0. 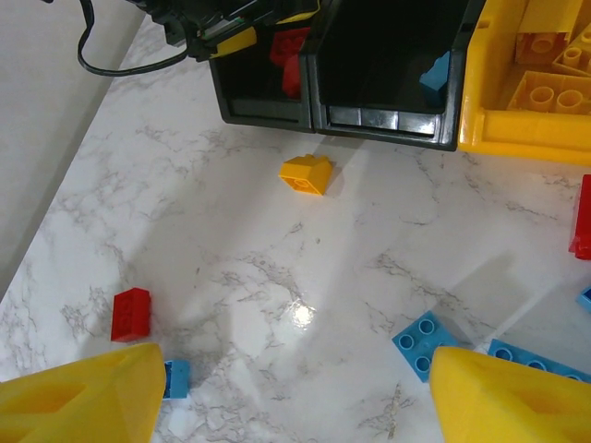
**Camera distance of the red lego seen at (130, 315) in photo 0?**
36 cm

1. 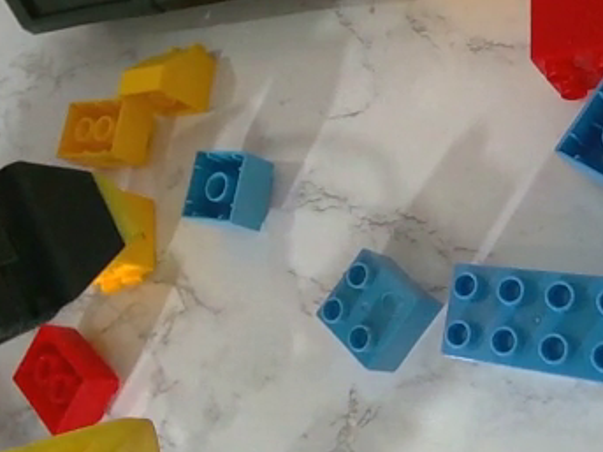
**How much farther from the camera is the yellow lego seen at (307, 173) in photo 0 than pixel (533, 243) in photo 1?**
7 cm

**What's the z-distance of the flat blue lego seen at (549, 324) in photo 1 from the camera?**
21 cm

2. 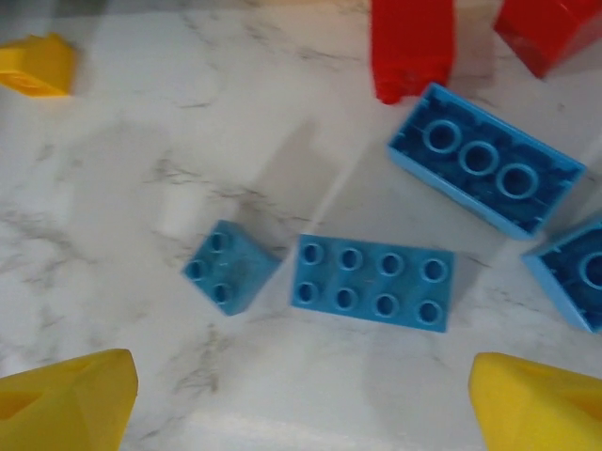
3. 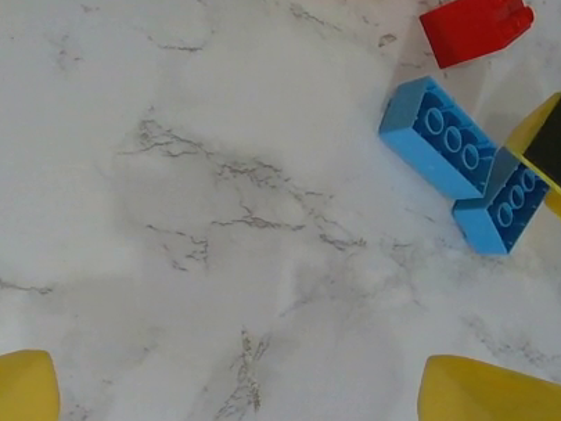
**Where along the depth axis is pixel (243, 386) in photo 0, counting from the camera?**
30 cm

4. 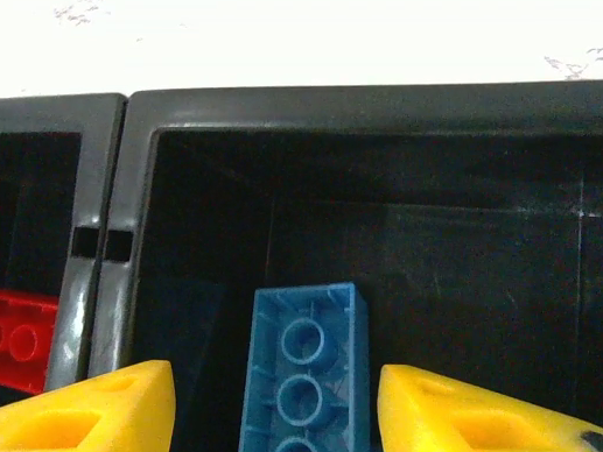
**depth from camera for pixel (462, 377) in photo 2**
15 cm

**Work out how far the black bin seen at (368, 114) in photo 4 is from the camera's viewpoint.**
9 cm

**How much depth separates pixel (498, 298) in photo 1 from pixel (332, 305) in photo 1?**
4 cm

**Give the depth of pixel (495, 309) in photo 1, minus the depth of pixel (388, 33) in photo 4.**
5 cm

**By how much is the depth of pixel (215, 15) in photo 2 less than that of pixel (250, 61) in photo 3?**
3 cm

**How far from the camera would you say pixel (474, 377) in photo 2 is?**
9 cm

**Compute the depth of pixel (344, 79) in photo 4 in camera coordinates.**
17 cm

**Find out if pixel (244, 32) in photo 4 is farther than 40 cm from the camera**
no

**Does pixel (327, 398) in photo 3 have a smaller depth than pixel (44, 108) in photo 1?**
yes

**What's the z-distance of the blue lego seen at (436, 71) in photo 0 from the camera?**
28 cm

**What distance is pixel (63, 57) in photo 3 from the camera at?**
18 cm

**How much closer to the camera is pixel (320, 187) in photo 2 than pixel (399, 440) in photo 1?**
7 cm

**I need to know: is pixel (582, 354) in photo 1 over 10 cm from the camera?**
yes

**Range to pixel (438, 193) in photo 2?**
16 cm

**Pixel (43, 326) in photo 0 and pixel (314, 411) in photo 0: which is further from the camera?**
pixel (43, 326) in photo 0

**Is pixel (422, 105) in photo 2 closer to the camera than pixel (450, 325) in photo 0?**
yes

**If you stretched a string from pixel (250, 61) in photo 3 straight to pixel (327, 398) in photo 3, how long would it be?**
15 cm

